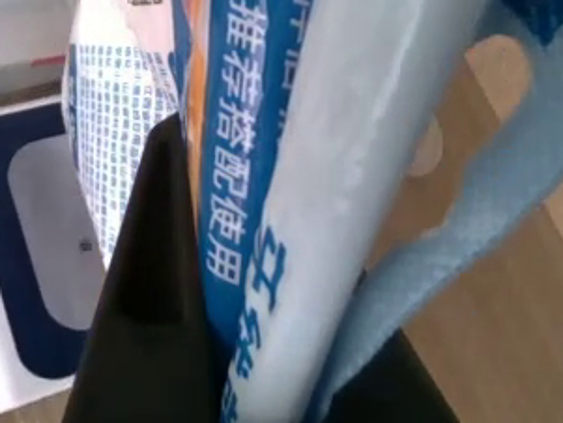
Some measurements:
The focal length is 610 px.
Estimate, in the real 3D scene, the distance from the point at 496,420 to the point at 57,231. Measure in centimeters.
The distance is about 24 centimeters.
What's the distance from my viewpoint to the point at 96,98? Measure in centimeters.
14 centimeters or so.
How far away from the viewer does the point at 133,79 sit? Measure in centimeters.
Somewhere near 13 centimeters.
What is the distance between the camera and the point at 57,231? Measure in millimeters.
Looks like 186 millimeters.
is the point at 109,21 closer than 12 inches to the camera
yep
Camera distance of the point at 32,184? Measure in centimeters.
About 18 centimeters.
